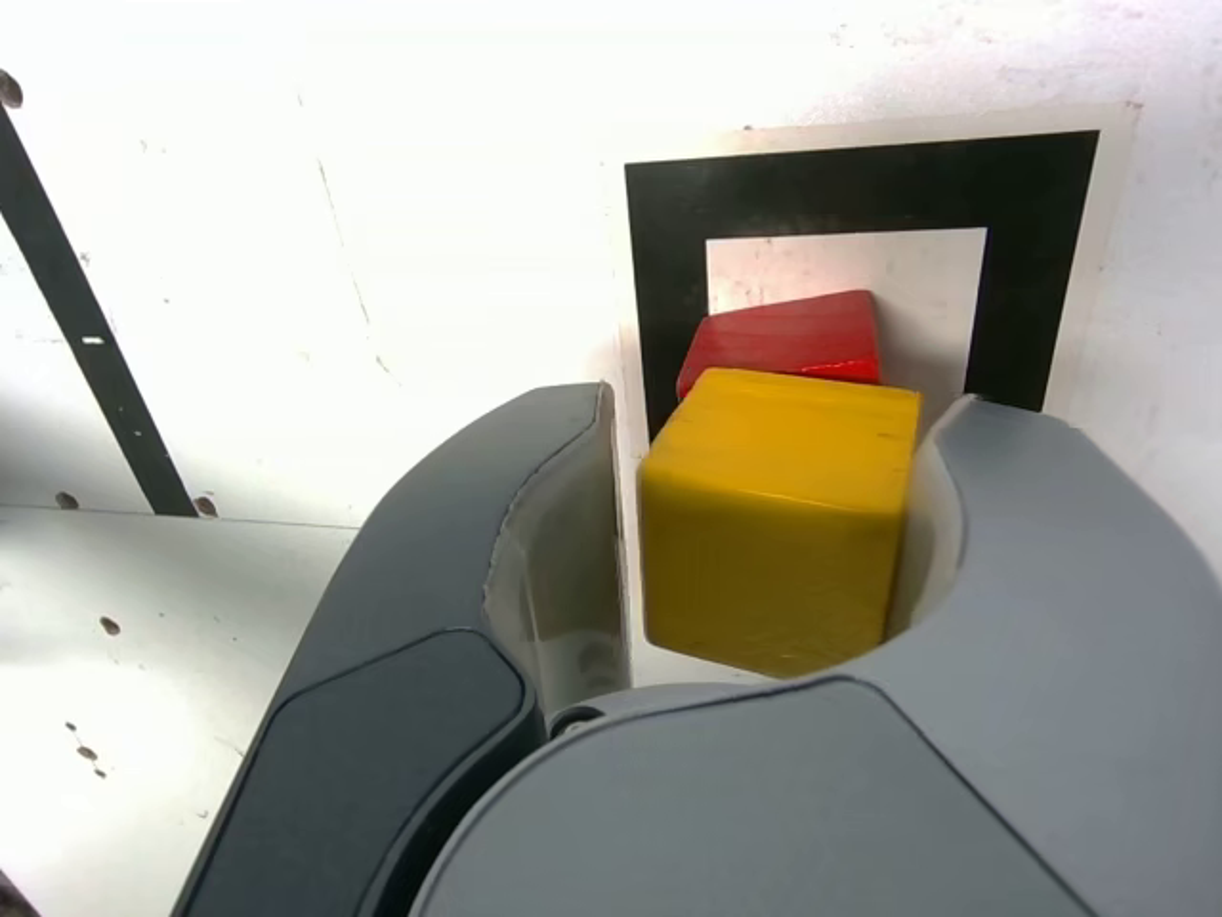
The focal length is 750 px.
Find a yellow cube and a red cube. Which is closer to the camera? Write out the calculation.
Yellow cube: pixel (774, 514), depth ≈ 11.0 cm
Red cube: pixel (781, 339), depth ≈ 16.1 cm
Depths: 11.0 < 16.1
Answer: yellow cube
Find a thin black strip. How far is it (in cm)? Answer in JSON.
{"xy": [67, 304], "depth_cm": 23.2}
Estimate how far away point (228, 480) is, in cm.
25.6
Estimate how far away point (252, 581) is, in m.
0.28
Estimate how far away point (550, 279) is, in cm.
19.1
